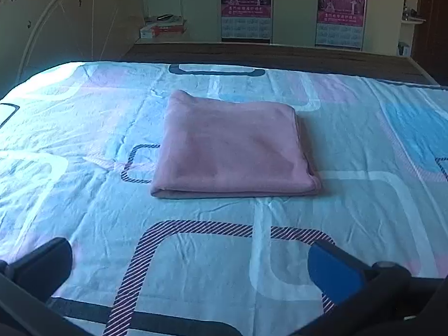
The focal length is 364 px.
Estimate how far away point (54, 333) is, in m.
0.062
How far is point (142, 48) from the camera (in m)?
2.341
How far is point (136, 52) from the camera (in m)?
2.263
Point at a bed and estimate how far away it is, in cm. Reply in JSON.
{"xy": [371, 214], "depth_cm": 47.3}
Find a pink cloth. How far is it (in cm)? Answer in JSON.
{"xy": [234, 144], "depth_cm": 58.0}
